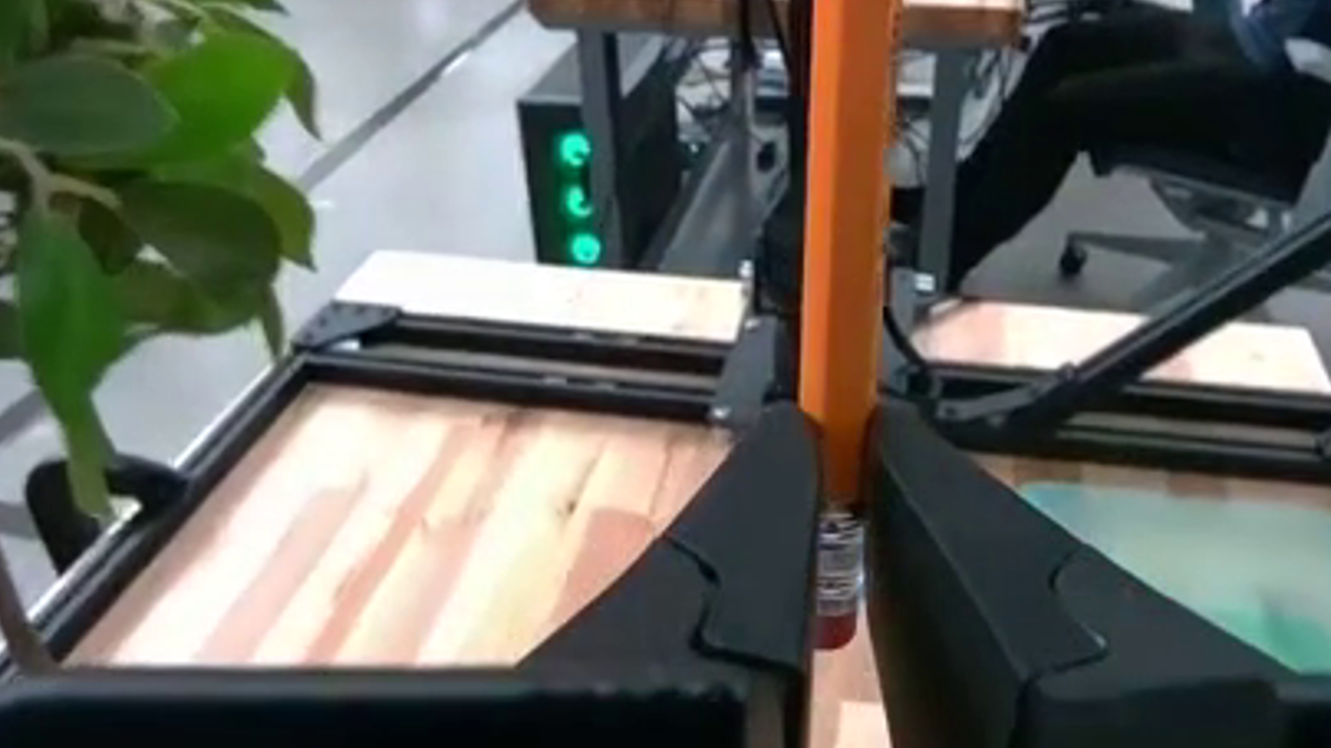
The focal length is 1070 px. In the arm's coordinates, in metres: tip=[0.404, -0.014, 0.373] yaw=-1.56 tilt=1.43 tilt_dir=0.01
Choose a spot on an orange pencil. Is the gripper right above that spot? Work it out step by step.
Orange pencil: pixel (858, 67)
Where the gripper would land: (857, 461)
Offset right in the image ≈ -0.001 m
Offset up in the image ≈ 0.000 m
Image right, in the arm's axes = (cos(yaw), sin(yaw)) = (cos(-1.56), sin(-1.56)) = (0.011, -1.000)
Image up, in the arm's axes = (-sin(yaw), cos(yaw)) = (1.000, 0.011)
Move = offset right × image right + offset up × image up = -0.001 × (0.011, -1.000) + 0.000 × (1.000, 0.011) = (0.000, 0.001) m
Target = tip + move = (0.404, -0.014) + (0.000, 0.001) = (0.404, -0.013) m
Distance to move = √(0.000² + 0.001²) = 0.001 m
Lined up (within 0.02 m)? 0.001 < 0.02, so yes
